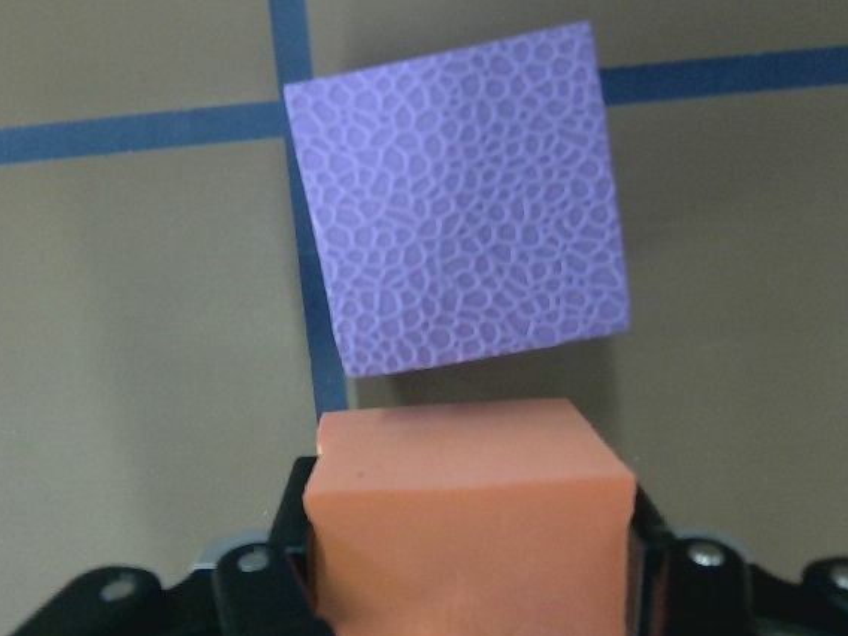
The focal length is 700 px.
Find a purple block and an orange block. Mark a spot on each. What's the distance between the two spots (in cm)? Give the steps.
Purple block: at (460, 218), depth ≈ 13.6 cm
Orange block: at (465, 547), depth ≈ 12.8 cm
Difference in the image plane ≈ 6.2 cm
Depth difference = 13.6 − 12.8 = 0.8 cm
Distance = √(difference in the image plane² + depth difference²) = √(6.2² + 0.8²) = 6.3 cm
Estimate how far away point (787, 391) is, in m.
0.207
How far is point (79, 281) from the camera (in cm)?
20.7
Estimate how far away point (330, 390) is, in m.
0.211
